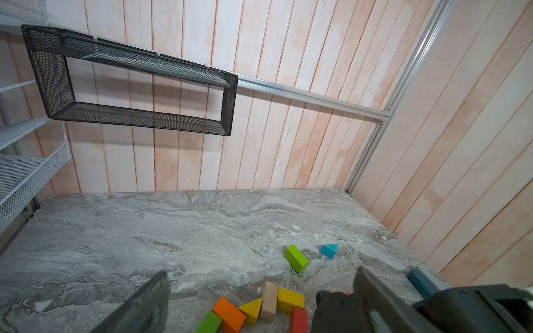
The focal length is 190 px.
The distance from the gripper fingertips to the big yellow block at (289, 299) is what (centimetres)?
35.9 cm
